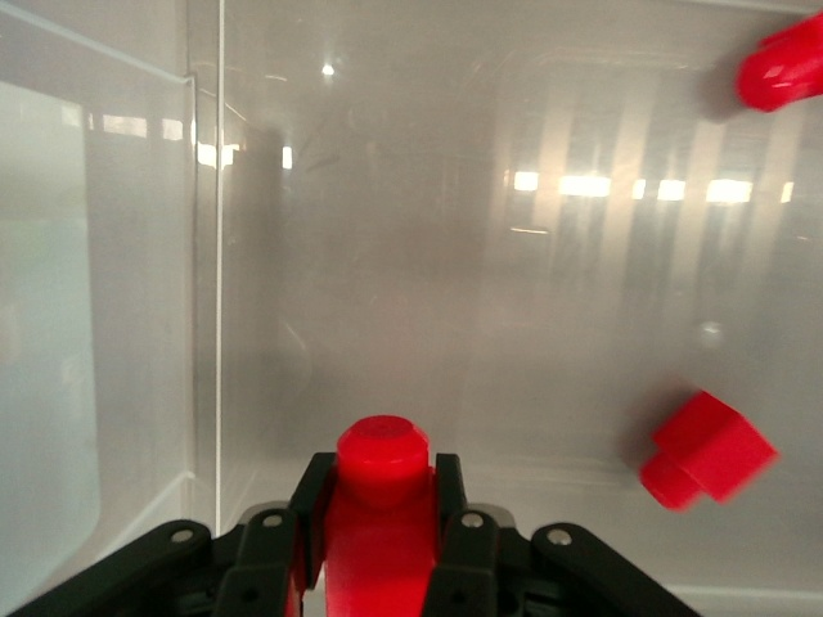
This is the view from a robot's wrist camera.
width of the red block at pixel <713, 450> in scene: 0.056m.
